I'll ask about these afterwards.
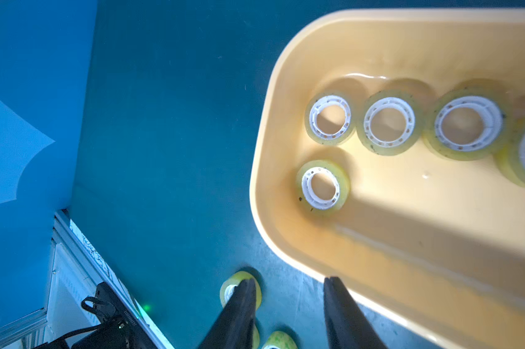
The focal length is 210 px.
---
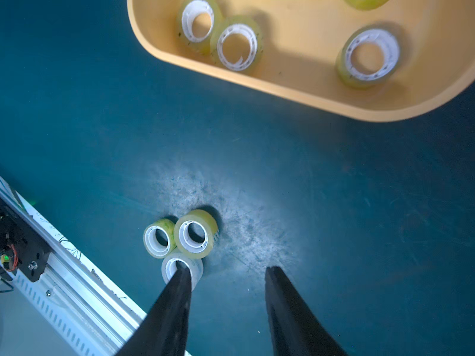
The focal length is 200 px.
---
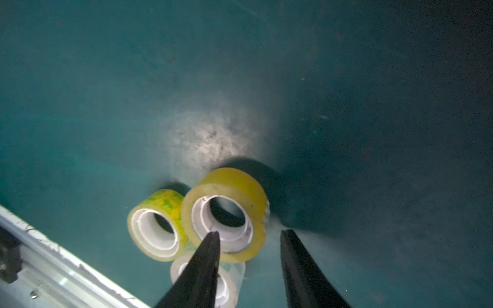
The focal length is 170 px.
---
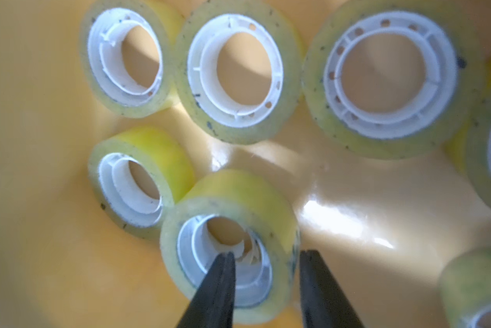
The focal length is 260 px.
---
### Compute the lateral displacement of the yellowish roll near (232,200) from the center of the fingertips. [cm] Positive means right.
-1.0

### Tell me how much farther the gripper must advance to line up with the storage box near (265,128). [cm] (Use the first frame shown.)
8.3

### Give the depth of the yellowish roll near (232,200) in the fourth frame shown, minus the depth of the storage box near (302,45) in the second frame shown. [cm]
-9.7

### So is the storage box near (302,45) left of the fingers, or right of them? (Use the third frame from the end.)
right

